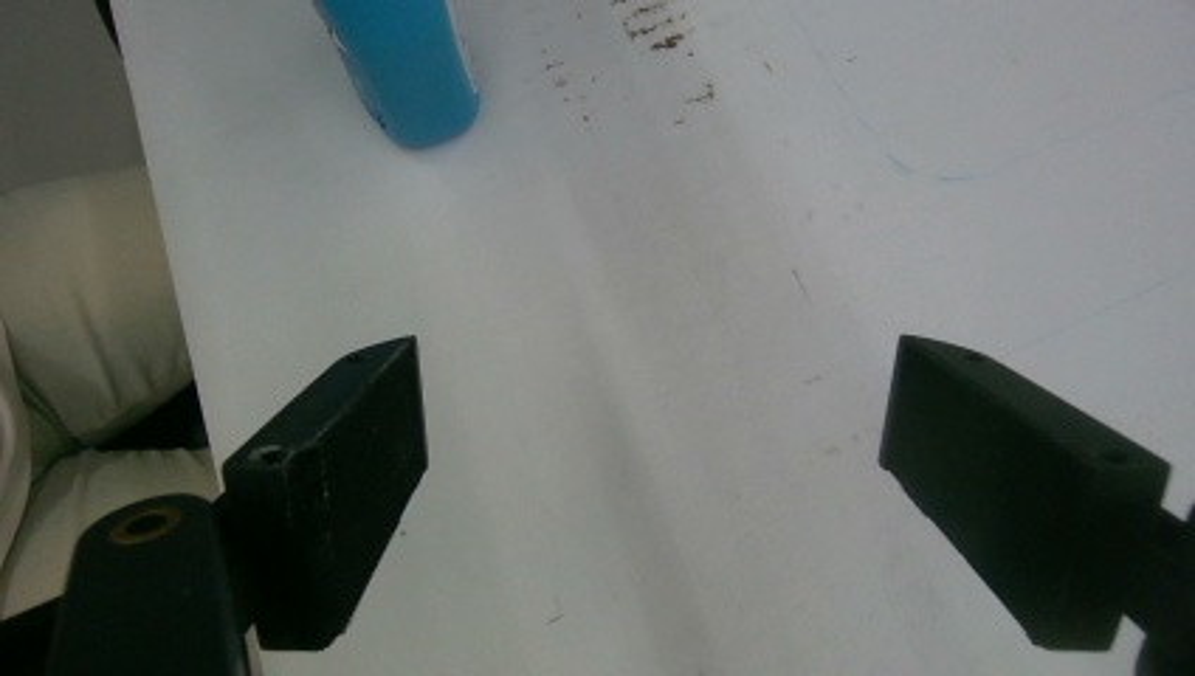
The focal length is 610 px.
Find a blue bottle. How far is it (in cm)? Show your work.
Pixel: (404, 57)
Edges: (353, 81), (459, 42)
Size in pixels = sqrt((459 - 353)**2 + (81 - 42)**2) = 113 px
True size ~ 4.0 cm
Depth = focal length * true size / size in pixels = 610 * 4.0 / 113 = 21.6 cm
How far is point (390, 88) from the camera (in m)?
0.216
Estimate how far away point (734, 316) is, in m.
0.244
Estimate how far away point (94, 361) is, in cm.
40.0
